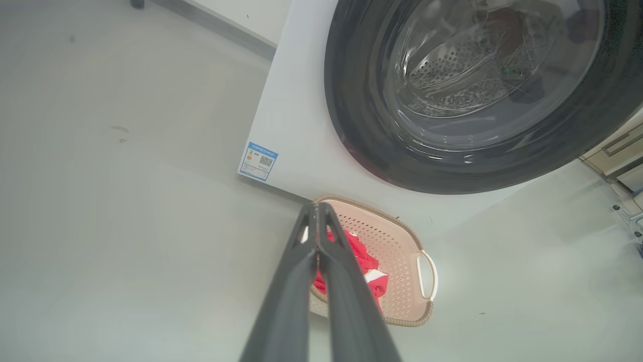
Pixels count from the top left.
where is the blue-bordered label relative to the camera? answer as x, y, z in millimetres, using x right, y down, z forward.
-146, -82, 578
